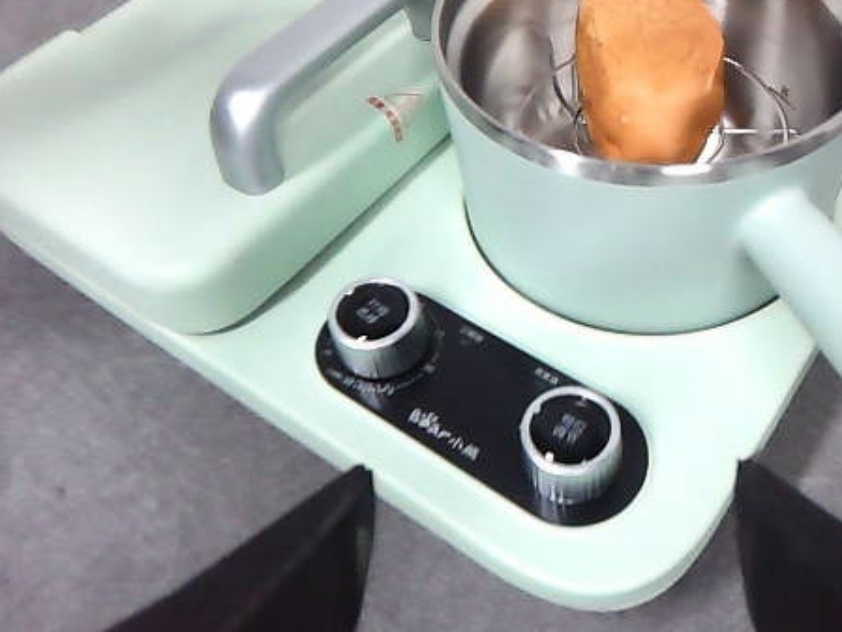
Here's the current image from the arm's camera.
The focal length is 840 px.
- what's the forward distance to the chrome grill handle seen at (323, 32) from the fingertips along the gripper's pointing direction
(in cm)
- Approx. 23.0 centimeters.
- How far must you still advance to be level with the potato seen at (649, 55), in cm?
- Looks like 19.5 centimeters.
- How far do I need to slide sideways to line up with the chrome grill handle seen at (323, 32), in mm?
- Just about 86 millimeters to the left.
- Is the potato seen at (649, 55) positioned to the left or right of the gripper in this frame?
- It's right for the potato seen at (649, 55).
